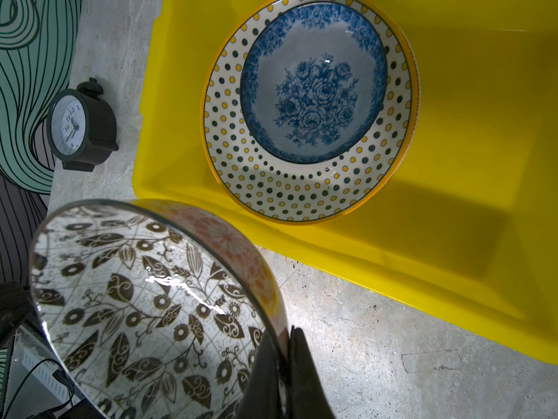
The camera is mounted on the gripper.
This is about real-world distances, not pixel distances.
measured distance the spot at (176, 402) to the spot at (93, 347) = 50 millimeters
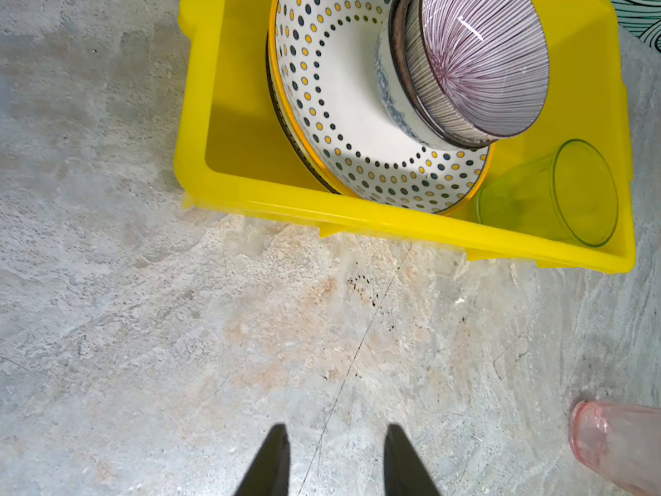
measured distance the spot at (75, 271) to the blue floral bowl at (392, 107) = 220 millimeters
